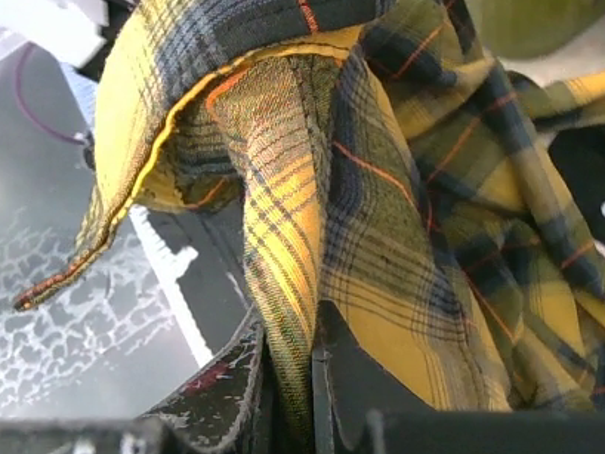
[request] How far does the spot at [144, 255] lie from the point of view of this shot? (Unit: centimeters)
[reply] 62.6 centimeters or so.
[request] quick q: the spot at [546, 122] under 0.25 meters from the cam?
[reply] Nope.
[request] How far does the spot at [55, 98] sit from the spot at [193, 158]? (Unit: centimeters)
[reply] Around 71.2 centimeters.
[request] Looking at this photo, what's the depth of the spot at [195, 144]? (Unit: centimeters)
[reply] About 13.3 centimeters from the camera.
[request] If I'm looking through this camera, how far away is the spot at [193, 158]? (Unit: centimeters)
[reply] 13.7 centimeters.
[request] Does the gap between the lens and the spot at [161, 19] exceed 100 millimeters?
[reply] Yep.
